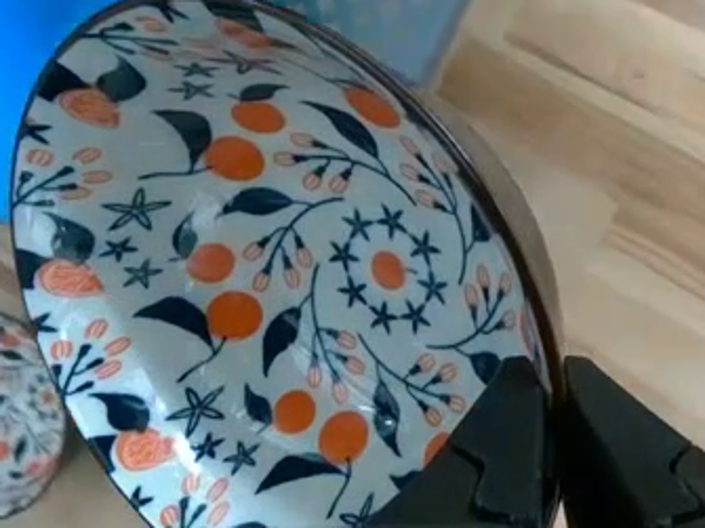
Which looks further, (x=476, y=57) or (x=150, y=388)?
(x=476, y=57)

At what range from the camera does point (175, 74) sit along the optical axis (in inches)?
5.70

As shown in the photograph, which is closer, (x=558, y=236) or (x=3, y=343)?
(x=558, y=236)

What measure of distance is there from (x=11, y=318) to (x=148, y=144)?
13.16 inches

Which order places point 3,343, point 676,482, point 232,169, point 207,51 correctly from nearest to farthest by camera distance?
point 676,482 → point 207,51 → point 232,169 → point 3,343

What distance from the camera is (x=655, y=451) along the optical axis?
0.219 feet

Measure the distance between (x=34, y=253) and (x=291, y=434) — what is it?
7.0 cm

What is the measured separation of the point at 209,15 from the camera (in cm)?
12.7

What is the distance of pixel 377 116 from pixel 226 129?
0.04 m

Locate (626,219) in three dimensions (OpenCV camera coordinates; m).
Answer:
(0.142, -0.023, 0.336)

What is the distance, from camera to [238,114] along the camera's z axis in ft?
0.49

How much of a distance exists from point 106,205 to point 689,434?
292 millimetres

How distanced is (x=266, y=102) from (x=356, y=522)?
0.09 meters

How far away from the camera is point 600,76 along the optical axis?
34.1 centimetres

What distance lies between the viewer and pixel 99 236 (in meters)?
0.17

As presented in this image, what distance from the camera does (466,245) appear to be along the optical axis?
13.4 centimetres

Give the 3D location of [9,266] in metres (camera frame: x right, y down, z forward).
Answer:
(-0.221, 0.002, 0.500)

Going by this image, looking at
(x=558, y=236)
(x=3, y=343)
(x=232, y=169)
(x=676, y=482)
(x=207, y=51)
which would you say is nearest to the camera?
(x=676, y=482)

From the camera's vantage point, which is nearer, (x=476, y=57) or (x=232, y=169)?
(x=232, y=169)

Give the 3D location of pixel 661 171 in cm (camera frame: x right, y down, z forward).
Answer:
(15.8, -4.8, 32.8)

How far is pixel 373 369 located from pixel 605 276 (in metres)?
0.23

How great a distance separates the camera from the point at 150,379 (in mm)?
171

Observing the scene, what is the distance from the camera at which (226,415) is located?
0.17 m
